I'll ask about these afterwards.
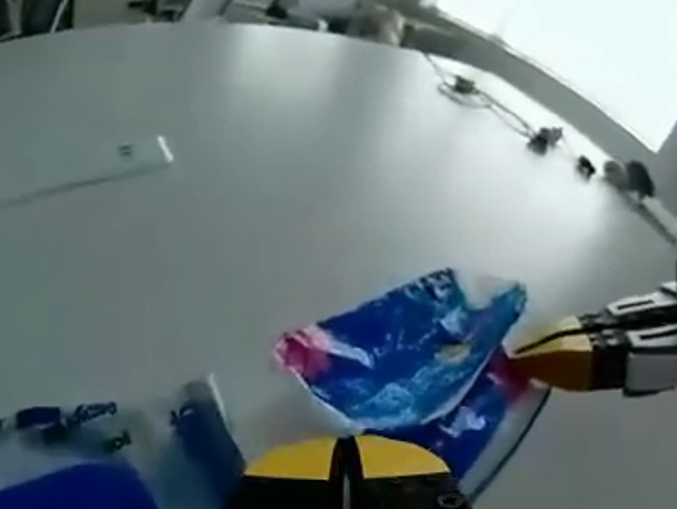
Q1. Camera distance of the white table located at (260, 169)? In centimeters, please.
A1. ~34.4 centimeters

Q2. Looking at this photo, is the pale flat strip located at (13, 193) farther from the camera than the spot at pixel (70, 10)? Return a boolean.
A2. false

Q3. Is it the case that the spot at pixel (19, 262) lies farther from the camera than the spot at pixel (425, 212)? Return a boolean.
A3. false

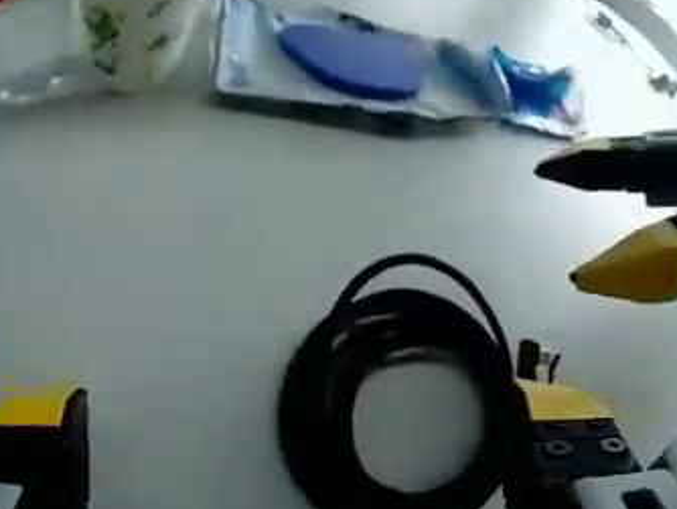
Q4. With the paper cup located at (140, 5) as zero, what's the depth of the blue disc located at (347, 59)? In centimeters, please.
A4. ~11.4 centimeters

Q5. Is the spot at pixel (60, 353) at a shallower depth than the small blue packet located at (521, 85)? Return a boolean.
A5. true

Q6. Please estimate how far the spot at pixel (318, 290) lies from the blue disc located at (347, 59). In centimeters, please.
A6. ~16.7 centimeters

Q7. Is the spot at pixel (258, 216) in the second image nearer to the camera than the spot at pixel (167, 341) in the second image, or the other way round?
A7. the spot at pixel (167, 341) in the second image

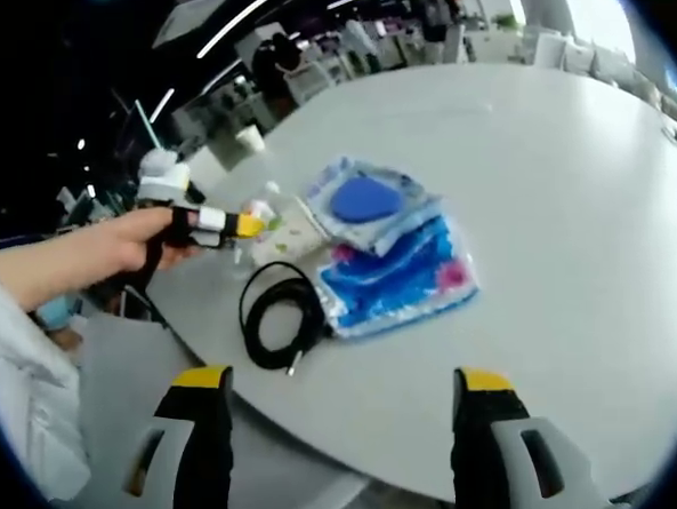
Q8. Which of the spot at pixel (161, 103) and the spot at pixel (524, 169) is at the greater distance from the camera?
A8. the spot at pixel (161, 103)

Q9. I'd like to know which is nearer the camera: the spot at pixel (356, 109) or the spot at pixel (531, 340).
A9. the spot at pixel (531, 340)

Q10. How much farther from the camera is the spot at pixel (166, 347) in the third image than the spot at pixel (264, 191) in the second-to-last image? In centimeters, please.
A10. 10.8 centimeters

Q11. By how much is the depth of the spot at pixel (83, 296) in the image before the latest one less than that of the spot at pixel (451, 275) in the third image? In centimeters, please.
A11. 5.4 centimeters

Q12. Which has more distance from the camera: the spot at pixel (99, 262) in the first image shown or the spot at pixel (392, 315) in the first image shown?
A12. the spot at pixel (99, 262) in the first image shown

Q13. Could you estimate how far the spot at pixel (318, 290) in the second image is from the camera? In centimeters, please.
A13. ~18.4 centimeters

